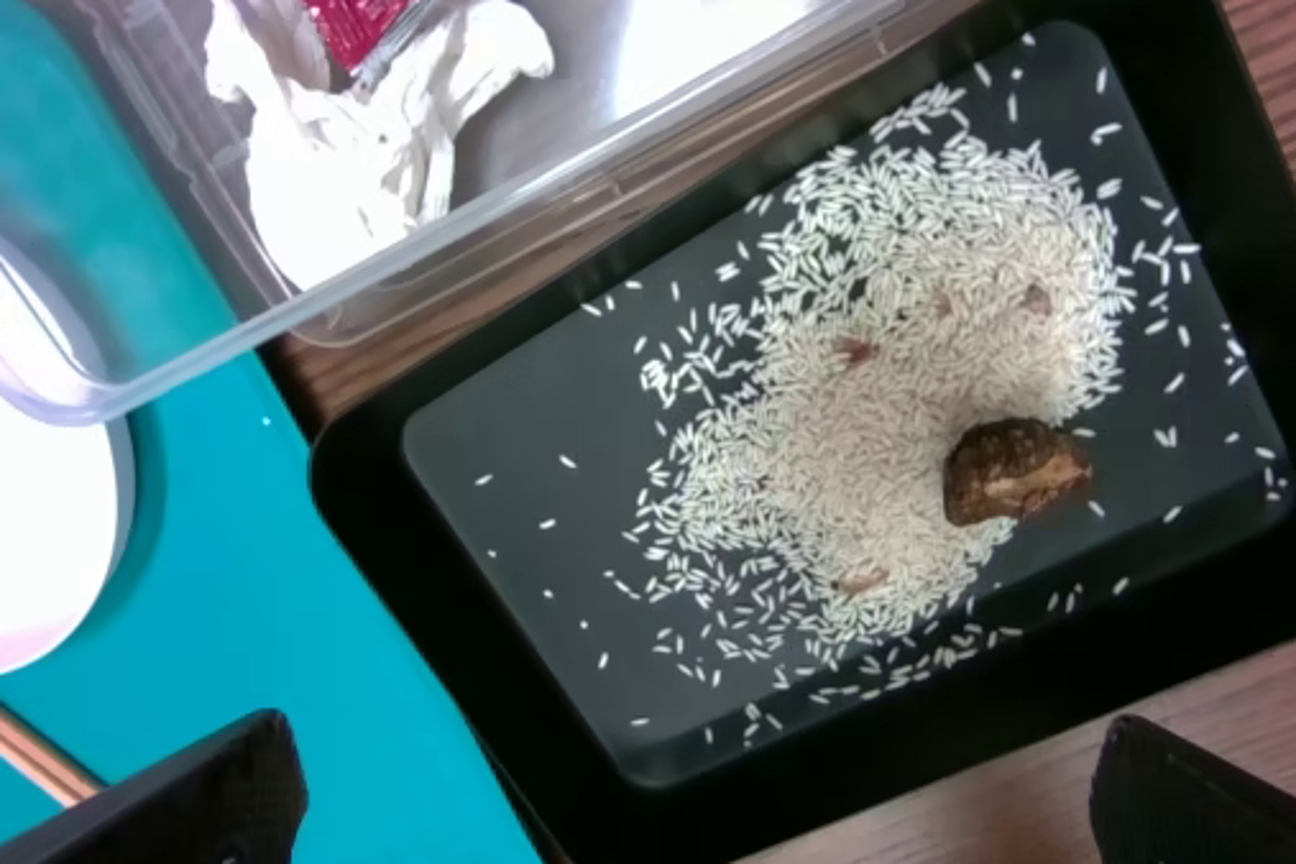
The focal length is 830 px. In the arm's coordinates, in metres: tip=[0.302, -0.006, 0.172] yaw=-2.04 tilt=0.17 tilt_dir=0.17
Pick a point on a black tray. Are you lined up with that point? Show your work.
Black tray: at (663, 801)
Going straight down, the gripper lands at: (753, 402)
Offset right in the picture ≈ -0.029 m
Offset up in the picture ≈ -0.153 m
Picture right, in the arm's axes = (cos(yaw), sin(yaw)) = (cos(-2.04), sin(-2.04)) = (-0.452, -0.892)
Picture up, in the arm's axes = (-sin(yaw), cos(yaw)) = (0.892, -0.452)
Move = offset right × picture right + offset up × picture up = -0.029 × (-0.452, -0.892) + (-0.153) × (0.892, -0.452) = (-0.123, 0.095) m
Target = tip + move = (0.302, -0.006) + (-0.123, 0.095) = (0.179, 0.089) m
Distance to move = √((-0.123)² + 0.095²) = 0.155 m
Lined up (within 0.02 m)? 0.155 ≥ 0.02, so no
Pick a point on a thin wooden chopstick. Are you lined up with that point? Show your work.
Thin wooden chopstick: at (39, 760)
Going straight down, the gripper lands at: (753, 402)
Offset right in the picture ≈ -0.292 m
Offset up in the picture ≈ -0.159 m
Picture right, in the arm's axes = (cos(yaw), sin(yaw)) = (cos(-2.04), sin(-2.04)) = (-0.452, -0.892)
Picture up, in the arm's axes = (-sin(yaw), cos(yaw)) = (0.892, -0.452)
Move = offset right × picture right + offset up × picture up = -0.292 × (-0.452, -0.892) + (-0.159) × (0.892, -0.452) = (-0.010, 0.332) m
Target = tip + move = (0.302, -0.006) + (-0.010, 0.332) = (0.292, 0.326) m
Distance to move = √((-0.010)² + 0.332²) = 0.332 m
Lined up (within 0.02 m)? 0.332 ≥ 0.02, so no
